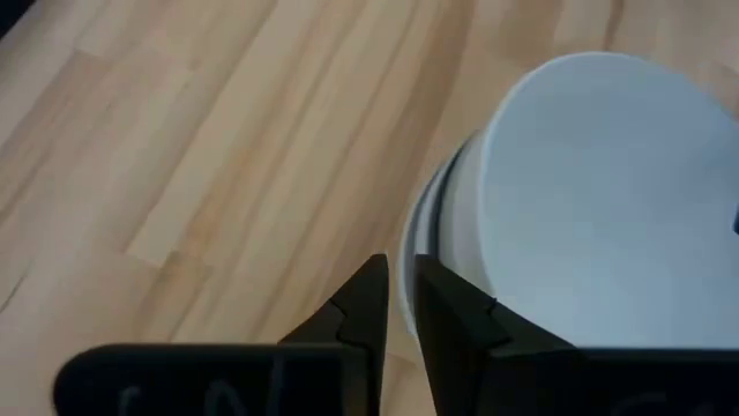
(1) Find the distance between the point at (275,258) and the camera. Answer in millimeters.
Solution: I'd say 230 mm.
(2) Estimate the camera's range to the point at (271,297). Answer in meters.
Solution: The depth is 0.224 m.
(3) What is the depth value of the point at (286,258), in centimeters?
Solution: The depth is 23.1 cm.
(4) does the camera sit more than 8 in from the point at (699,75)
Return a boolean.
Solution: true
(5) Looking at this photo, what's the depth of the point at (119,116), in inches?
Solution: About 9.2 in.
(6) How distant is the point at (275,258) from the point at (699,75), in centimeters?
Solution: approx 40.3 cm
